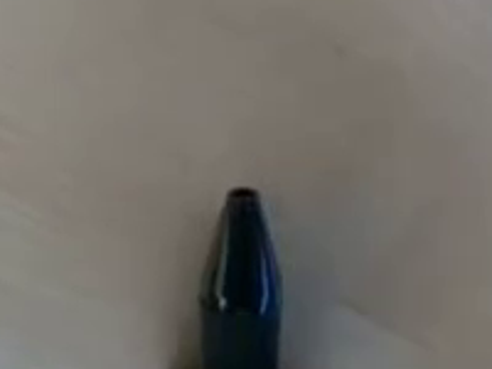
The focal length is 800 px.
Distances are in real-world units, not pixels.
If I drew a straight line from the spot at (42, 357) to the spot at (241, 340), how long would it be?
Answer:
2.6 cm
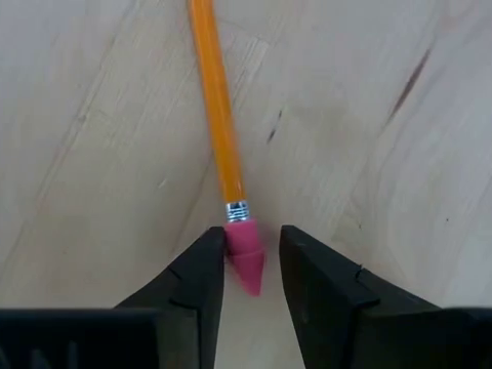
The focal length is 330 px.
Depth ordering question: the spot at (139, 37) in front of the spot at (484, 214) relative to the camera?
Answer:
yes
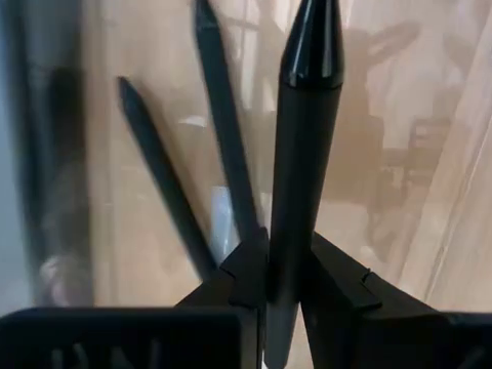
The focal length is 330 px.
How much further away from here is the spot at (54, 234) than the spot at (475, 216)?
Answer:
2.8 cm
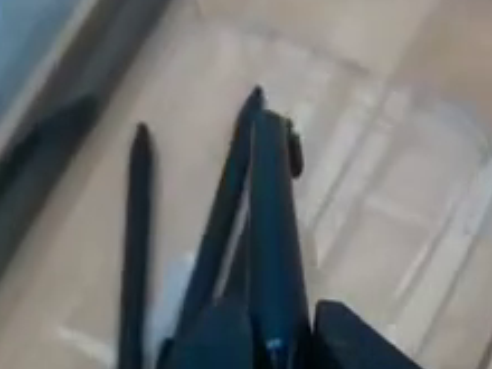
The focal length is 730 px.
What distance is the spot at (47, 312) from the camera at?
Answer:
28.3 cm
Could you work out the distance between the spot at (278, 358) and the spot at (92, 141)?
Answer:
23.0 cm
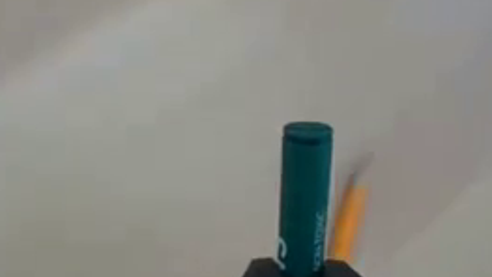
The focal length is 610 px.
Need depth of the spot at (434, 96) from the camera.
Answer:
27.0 cm
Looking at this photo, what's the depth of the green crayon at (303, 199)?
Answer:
9.7 cm
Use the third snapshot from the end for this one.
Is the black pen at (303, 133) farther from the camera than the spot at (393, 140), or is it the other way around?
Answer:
the spot at (393, 140)
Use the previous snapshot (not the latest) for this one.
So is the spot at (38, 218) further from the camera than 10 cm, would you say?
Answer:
yes
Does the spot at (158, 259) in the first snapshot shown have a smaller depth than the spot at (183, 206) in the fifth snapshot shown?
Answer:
yes
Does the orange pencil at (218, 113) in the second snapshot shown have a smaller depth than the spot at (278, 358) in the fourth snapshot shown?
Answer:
no
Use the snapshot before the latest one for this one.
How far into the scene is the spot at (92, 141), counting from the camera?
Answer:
29.9 cm
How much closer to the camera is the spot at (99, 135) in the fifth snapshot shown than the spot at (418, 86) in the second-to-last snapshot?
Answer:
7.8 cm
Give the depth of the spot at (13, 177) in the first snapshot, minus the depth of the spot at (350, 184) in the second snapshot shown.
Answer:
-2.7 cm
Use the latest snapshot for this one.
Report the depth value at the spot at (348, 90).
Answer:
25.5 cm
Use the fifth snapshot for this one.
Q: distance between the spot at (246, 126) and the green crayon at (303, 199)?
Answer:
14.0 cm
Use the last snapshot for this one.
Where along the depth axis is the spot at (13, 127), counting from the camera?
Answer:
20.5 cm
